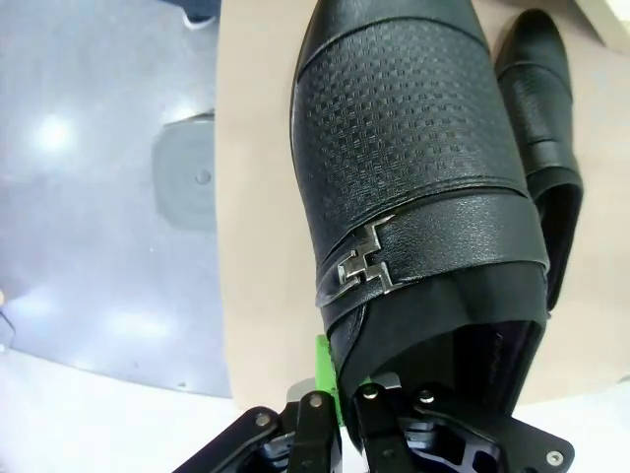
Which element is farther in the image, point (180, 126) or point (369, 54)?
point (180, 126)

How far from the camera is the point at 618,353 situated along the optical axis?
38.4 centimetres

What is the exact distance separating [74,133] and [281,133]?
127.7 cm

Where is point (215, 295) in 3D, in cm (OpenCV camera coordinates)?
(-41.0, 15.0, 131.1)

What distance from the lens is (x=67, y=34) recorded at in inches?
37.04

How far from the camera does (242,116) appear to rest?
0.28 m

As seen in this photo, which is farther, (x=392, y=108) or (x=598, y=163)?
(x=598, y=163)

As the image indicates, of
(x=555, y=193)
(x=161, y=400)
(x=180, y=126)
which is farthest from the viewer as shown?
(x=161, y=400)

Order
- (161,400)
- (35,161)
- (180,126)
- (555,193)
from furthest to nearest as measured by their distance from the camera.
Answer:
1. (161,400)
2. (35,161)
3. (180,126)
4. (555,193)

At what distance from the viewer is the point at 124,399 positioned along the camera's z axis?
146.5 centimetres

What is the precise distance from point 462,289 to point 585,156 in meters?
0.33

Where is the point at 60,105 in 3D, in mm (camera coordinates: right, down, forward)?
(-1034, -591, 1044)

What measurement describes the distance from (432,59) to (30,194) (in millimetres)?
1703

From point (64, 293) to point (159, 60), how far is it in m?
1.10

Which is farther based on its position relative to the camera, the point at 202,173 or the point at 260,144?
the point at 202,173

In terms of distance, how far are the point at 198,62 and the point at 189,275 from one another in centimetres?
77.3

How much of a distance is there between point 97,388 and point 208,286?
0.92 meters

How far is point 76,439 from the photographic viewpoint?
1.32 m

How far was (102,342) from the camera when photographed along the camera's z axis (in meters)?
1.42

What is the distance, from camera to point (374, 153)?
10.7 cm

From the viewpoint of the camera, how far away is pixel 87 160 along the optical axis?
1127mm

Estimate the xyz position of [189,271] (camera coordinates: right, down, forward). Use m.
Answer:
(-0.503, 0.059, 1.280)

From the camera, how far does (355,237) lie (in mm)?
108
